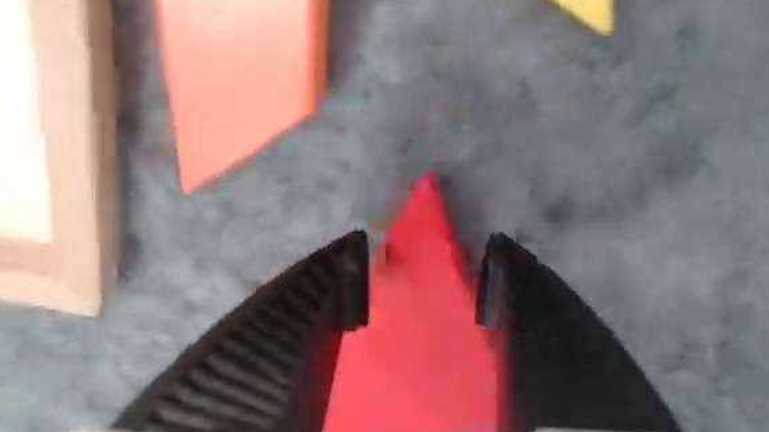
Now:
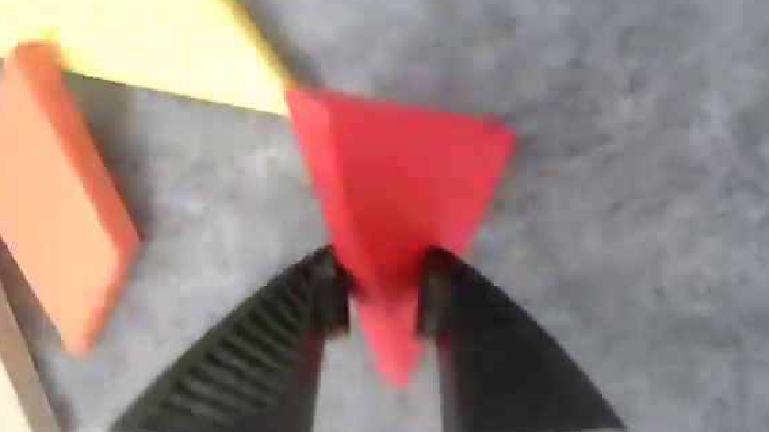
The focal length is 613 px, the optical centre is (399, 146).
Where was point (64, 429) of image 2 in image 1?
[122, 262]
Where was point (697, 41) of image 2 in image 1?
out of view
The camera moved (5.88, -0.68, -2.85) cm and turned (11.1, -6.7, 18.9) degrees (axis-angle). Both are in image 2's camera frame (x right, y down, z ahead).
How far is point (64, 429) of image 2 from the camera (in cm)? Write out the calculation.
Match in image 1: (122, 262)
Lens distortion: small
Corrected for the turn = (122, 262) rotated by (-11.1, 6.7, -18.9) degrees = (260, 458)
Disparity in x = 260 - 64 = 196 px
Pixels from centre = 260 - 399 = -139 px
Depth = (focal length * move right - pixels from centre * move ahead) / disparity = (613 * 5.88 - (-139) * (-2.85)) / 196 = (3604.44 - 396.15) / 196 = 3208.29 / 196 = 16.4 cm
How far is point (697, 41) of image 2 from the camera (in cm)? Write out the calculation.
Match in image 1: out of view, so can't triangulate
Depth by eye: about 12.7 cm
